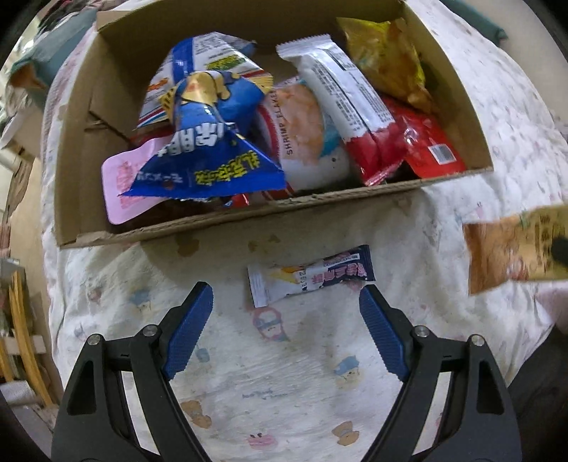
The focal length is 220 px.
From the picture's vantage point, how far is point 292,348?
0.138 m

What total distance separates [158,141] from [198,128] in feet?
0.250

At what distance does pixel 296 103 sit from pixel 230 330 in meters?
0.157

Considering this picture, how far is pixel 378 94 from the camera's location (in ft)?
0.457

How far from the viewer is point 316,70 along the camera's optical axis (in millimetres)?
100

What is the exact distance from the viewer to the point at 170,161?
7.8cm

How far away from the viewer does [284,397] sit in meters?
0.125

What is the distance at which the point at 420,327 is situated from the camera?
0.069 metres

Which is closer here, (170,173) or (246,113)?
(170,173)

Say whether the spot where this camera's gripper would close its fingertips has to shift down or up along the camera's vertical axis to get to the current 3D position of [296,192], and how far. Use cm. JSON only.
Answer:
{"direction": "up", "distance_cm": 5.7}

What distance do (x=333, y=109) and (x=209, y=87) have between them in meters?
0.065

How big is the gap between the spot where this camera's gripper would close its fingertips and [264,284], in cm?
2.7

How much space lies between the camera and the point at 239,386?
126mm

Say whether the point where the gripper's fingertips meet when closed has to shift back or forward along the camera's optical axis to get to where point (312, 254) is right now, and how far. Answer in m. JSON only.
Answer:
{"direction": "forward", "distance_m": 0.030}

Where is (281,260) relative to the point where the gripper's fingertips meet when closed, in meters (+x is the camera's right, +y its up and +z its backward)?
(-0.003, 0.012, -0.028)

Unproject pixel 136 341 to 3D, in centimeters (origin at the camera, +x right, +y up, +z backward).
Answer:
(-5.4, -4.1, -5.8)

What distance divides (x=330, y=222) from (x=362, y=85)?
103 millimetres

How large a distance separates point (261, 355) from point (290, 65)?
265 mm

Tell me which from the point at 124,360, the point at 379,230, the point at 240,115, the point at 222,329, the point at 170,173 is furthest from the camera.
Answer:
the point at 379,230

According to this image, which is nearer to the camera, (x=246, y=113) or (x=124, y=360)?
(x=124, y=360)

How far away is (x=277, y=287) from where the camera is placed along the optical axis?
0.153 meters

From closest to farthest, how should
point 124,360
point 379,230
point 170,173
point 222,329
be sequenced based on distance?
point 124,360, point 170,173, point 222,329, point 379,230

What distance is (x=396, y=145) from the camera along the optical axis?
10.6 cm

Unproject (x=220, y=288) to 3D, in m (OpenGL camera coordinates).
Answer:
(-0.047, -0.043, -0.150)

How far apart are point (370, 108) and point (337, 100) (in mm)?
19

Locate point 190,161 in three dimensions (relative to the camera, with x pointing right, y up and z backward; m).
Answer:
(-0.037, 0.026, -0.078)

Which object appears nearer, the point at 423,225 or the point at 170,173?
the point at 170,173
